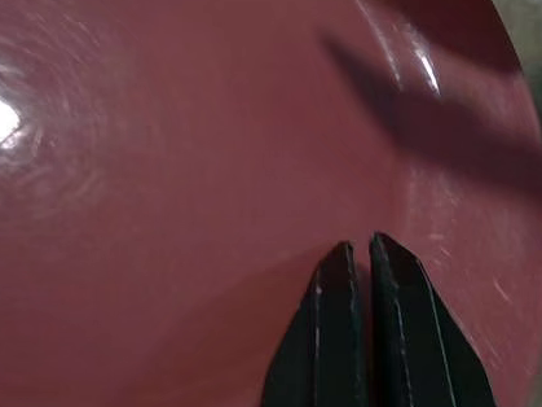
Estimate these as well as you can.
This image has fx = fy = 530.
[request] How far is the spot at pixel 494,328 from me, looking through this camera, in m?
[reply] About 0.105 meters.
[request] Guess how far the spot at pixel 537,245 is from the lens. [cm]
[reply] I'd estimate 11.3 centimeters.
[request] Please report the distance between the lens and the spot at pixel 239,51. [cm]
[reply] That's 12.5 centimeters.
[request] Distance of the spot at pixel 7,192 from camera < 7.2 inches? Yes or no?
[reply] Yes.
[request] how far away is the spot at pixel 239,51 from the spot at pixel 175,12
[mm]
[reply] It's about 17 millimeters.
